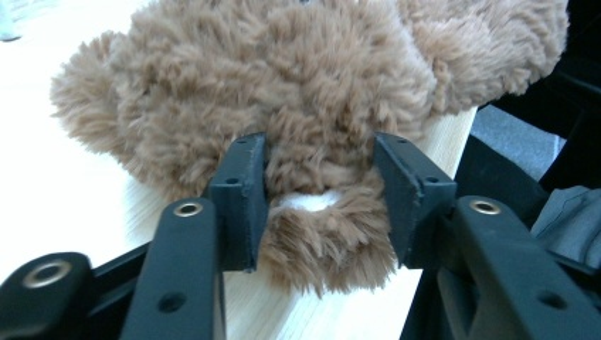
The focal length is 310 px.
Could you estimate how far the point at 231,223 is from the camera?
0.266 feet

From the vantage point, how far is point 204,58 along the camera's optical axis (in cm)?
10.9

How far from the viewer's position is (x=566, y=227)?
25.7 cm

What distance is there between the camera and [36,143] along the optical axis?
0.167 metres

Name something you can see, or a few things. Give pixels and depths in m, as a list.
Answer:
- bear (282, 92): 0.110 m

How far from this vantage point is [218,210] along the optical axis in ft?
0.262

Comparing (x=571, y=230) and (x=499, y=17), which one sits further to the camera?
(x=571, y=230)

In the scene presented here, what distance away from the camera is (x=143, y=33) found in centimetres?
10.9

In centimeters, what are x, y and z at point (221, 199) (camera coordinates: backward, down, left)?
(-7.9, 0.7, 2.0)

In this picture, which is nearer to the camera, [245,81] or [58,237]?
[245,81]

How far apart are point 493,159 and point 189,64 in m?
0.341

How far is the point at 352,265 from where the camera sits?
0.348 ft

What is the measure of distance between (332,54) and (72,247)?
143mm

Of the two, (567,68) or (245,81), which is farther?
(567,68)

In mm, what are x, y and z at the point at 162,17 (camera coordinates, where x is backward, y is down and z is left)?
(-109, -55, 49)

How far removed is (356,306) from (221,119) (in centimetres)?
11.1

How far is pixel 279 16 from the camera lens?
0.109 m

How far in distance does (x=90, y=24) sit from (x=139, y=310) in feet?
0.863
